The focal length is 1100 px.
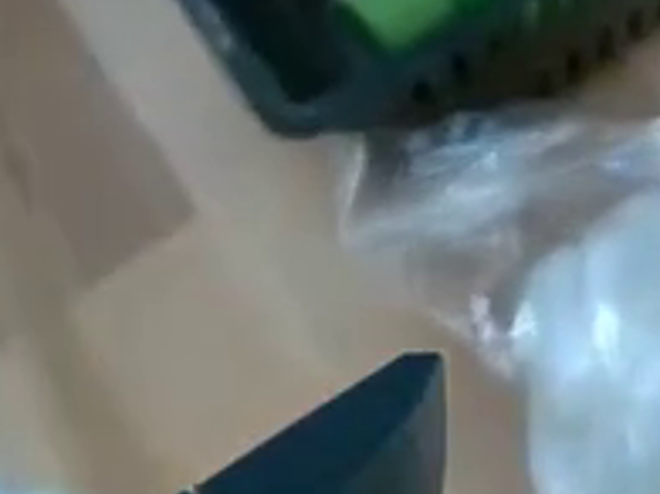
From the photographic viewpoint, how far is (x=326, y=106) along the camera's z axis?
0.16 meters

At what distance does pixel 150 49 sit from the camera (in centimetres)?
24.0

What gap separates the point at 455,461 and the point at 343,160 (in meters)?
0.06

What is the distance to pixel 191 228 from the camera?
0.717 ft

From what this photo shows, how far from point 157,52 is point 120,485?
0.09 m

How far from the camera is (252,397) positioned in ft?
0.66

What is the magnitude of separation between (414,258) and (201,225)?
0.04 m

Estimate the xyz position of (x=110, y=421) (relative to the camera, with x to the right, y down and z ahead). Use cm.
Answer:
(-3.6, 3.0, 20.7)

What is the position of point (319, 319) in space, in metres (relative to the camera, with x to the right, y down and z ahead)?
(-0.001, 0.013, 0.202)

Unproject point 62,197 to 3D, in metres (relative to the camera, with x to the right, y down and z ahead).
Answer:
(-0.049, -0.010, 0.230)

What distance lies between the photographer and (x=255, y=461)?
0.271 ft

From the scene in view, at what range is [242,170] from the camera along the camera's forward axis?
0.723 ft

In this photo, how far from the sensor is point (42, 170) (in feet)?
0.77

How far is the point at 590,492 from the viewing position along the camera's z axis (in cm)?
15.7

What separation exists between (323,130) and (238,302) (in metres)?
0.06

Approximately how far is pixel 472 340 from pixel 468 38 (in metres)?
0.05

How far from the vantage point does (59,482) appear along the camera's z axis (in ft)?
0.68
